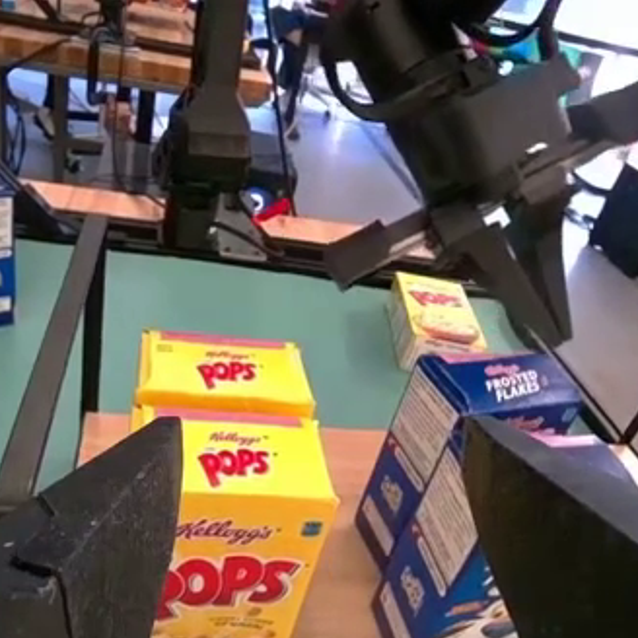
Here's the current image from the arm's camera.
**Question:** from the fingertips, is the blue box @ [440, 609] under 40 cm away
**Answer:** yep

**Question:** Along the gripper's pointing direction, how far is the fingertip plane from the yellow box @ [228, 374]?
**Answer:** around 13.9 cm

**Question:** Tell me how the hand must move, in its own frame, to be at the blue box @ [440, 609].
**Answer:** right: 5.6 cm / down: 14.0 cm / forward: 11.1 cm

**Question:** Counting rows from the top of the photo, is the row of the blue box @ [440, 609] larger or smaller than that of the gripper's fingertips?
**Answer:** larger

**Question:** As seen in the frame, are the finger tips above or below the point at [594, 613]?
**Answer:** above

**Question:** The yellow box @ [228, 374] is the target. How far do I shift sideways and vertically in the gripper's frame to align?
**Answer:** left: 3.1 cm / down: 4.6 cm

